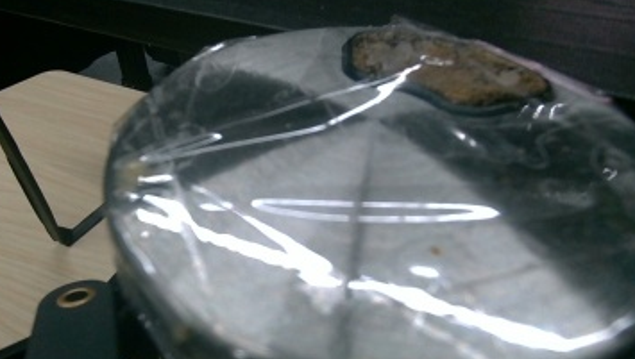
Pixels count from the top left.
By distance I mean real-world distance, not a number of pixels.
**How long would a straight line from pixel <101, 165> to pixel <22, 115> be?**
0.168 m.

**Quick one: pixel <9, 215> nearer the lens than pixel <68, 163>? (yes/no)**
Yes.

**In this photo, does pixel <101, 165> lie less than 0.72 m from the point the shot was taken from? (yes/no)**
Yes.

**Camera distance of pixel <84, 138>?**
0.430 m.

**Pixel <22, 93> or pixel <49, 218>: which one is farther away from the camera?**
Pixel <22, 93>.

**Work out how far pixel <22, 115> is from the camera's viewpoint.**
0.461 m.

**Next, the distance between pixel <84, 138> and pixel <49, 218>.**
0.177 m.

